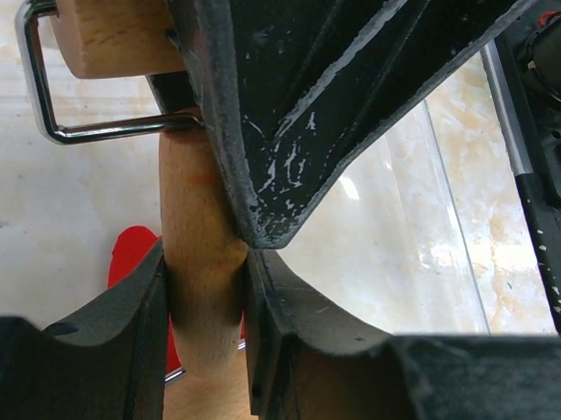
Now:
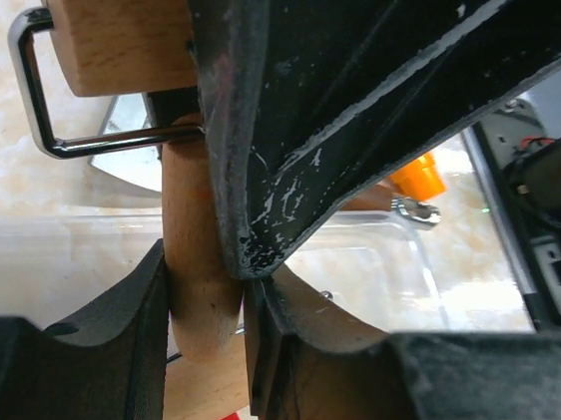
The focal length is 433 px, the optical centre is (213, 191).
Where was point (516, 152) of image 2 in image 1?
[531, 29]
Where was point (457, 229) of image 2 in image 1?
[449, 105]
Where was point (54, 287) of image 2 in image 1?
[5, 122]
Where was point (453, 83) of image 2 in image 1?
moved
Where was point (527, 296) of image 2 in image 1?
[520, 177]
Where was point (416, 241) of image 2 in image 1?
hidden
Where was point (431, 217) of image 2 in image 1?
hidden
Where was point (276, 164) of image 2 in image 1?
moved
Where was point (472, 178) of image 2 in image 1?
[476, 56]
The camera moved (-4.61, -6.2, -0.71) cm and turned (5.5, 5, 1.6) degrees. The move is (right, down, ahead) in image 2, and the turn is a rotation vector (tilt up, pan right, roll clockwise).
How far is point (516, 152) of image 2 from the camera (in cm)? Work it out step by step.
Match in image 1: (531, 29)
Lens distortion: small
Corrected for the turn = (531, 29) rotated by (-5.5, -5, -1.6) degrees = (464, 75)
Disparity in y = 75 − 152 = -77 px
Pixels from centre = 75 − 191 = -116 px
Depth = (focal length × move down − pixels from centre × move ahead) ÷ disparity = (433 × (-6.2) − (-116) × (-0.71)) ÷ (-77) = (-2684.6 − 82.36) ÷ (-77) = -2766.96 ÷ (-77) = 35.9 cm
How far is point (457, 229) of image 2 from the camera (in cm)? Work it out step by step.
Match in image 1: (449, 105)
Lens distortion: small
Corrected for the turn = (449, 105) rotated by (-5.5, -5, -1.6) degrees = (397, 145)
Disparity in y = 145 − 229 = -84 px
Pixels from centre = 145 − 191 = -46 px
Depth = (focal length × move down − pixels from centre × move ahead) ÷ disparity = (433 × (-6.2) − (-46) × (-0.71)) ÷ (-84) = (-2684.6 − 32.66) ÷ (-84) = -2717.26 ÷ (-84) = 32.3 cm
